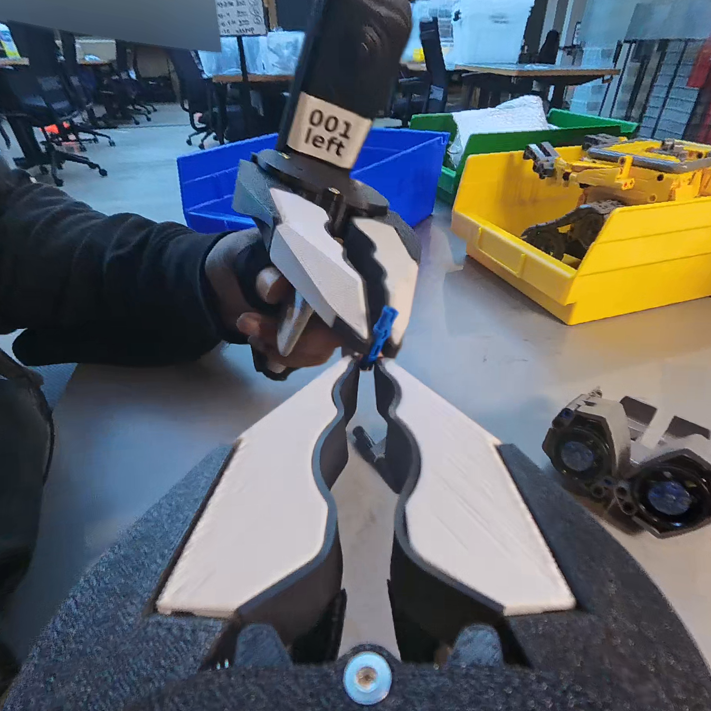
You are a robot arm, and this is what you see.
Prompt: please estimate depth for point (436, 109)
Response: 345 cm.

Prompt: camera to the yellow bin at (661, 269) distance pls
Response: 36 cm.

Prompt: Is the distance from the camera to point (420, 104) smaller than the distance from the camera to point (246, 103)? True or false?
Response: False.

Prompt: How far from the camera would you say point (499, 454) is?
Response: 9 cm.

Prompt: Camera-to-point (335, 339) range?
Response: 25 cm.

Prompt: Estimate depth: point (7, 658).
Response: 16 cm.

